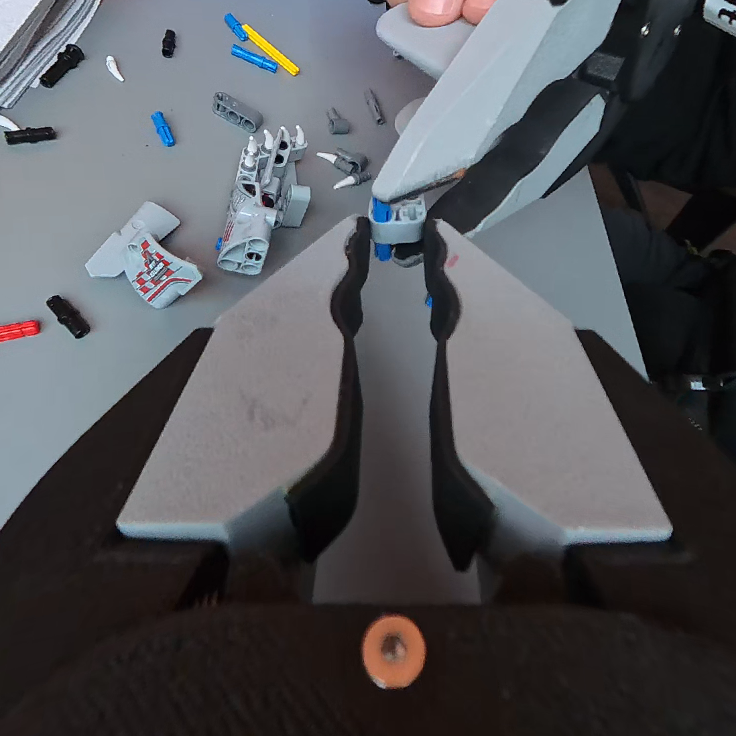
From this vantage point, how far off is the point at 525,452?
[A] 12.4 centimeters
[B] 7.5 centimeters
[C] 20.4 centimeters
-> B
Nearer to camera: the small grey connector near 399,216, or the grey-and-red panel near 145,259?
[A] the grey-and-red panel
[B] the small grey connector
-> B
distance camera the red pin near 7,332
[A] 43.7 centimeters
[B] 17.5 centimeters
[C] 69.1 centimeters
[D] 27.6 centimeters
-> B
Any idea how far the red pin near 7,332 is from the point at 29,385?
-> 1.8 centimeters
Estimate the distance between the camera and the point at 699,184.
[A] 61.1 centimeters
[B] 40.6 centimeters
-> B
What's the distance to the point at 83,333 from the camera position?
[A] 37.5 centimeters
[B] 76.5 centimeters
[C] 18.4 centimeters
[D] 9.0 centimeters
-> C
